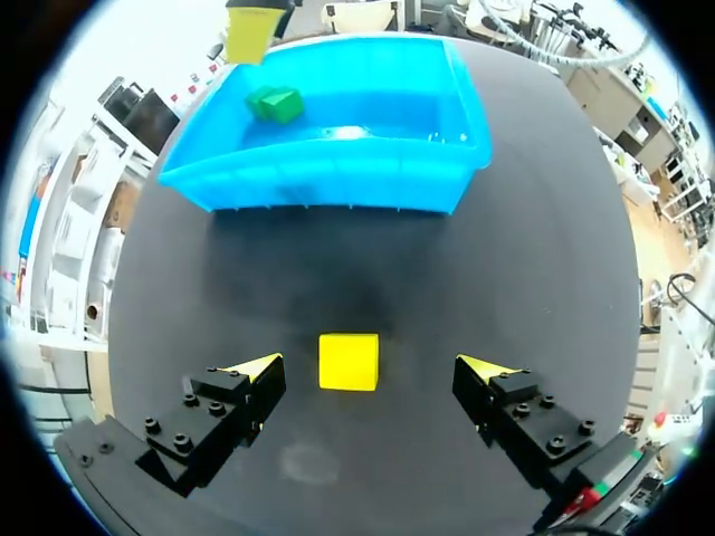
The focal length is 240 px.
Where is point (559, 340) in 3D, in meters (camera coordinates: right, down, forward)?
(0.150, 0.053, 0.135)

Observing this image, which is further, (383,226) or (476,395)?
(383,226)

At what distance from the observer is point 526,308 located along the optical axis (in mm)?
144

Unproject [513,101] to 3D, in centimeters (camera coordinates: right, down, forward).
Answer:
(18.7, -22.2, 19.8)

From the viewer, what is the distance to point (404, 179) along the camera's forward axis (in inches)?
4.92

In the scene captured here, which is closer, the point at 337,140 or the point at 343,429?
the point at 337,140

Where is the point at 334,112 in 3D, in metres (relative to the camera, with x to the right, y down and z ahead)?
(-0.034, -0.163, 0.197)

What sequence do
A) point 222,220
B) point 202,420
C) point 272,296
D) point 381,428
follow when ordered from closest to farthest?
point 202,420 < point 381,428 < point 272,296 < point 222,220

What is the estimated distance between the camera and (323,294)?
0.523ft

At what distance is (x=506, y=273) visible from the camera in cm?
15.1

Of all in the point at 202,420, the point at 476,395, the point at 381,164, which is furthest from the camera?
the point at 381,164

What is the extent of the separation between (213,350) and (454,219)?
0.714ft

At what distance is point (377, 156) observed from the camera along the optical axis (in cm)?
10.5

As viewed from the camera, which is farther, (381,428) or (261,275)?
(261,275)

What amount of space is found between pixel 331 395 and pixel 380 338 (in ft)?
0.172

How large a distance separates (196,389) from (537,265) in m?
0.220

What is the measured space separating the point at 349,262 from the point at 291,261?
44 mm

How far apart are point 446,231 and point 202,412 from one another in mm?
172

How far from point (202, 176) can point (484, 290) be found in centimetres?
21.1

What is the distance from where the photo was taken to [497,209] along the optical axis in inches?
6.45

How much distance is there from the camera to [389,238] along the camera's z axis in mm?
165

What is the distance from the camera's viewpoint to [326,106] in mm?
201

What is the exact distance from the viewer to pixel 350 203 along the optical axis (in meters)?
0.164
